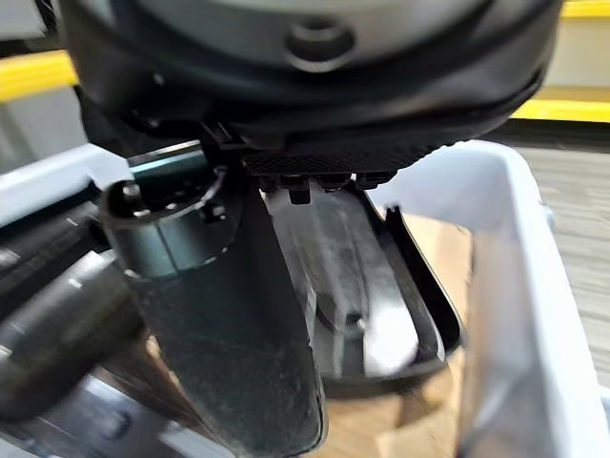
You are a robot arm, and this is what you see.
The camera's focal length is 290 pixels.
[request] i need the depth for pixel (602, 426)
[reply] 8 centimeters
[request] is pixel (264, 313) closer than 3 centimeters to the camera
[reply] no
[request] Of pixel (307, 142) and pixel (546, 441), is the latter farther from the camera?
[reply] yes
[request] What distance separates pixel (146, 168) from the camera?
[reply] 6 centimeters
